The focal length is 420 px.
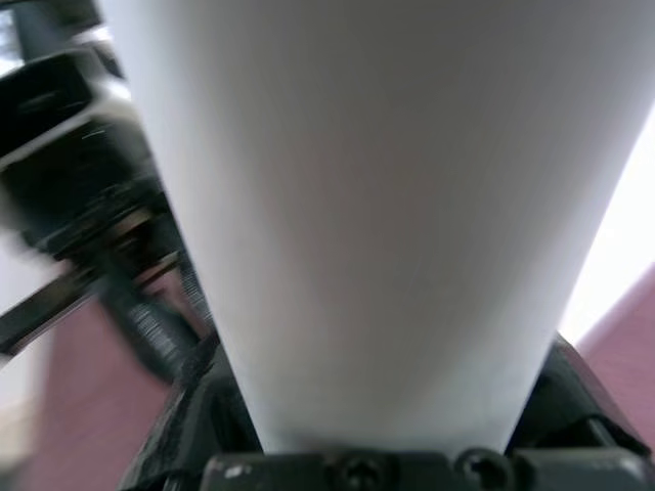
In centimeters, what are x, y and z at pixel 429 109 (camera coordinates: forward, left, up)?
(3.9, -0.9, 1.2)

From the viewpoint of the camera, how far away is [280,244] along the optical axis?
48mm

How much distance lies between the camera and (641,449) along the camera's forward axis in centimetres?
6.2

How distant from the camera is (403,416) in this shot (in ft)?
0.205

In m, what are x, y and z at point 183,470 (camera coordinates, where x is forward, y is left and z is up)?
(0.062, 0.022, -0.035)

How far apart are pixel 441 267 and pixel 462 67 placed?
0.022 meters

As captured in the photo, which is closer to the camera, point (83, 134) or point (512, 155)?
point (512, 155)

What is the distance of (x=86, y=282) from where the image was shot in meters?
0.153

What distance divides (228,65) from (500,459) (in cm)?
5.9

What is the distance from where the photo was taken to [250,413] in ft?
0.221

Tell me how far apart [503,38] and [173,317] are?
0.139 meters

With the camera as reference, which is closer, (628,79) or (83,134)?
(628,79)

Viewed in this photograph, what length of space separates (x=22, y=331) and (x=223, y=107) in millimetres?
160

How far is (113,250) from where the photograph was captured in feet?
0.495

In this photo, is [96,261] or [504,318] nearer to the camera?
[504,318]

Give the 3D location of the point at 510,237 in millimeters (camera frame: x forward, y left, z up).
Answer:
(46, -21, 0)

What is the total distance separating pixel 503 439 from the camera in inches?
2.74

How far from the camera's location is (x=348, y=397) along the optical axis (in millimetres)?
61

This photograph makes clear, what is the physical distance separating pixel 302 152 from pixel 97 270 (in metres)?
0.137

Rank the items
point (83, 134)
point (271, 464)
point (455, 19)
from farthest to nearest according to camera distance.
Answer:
point (83, 134), point (271, 464), point (455, 19)

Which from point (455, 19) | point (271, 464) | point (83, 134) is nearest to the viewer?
point (455, 19)

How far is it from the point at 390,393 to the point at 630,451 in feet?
0.129

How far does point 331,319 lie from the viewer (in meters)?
0.053
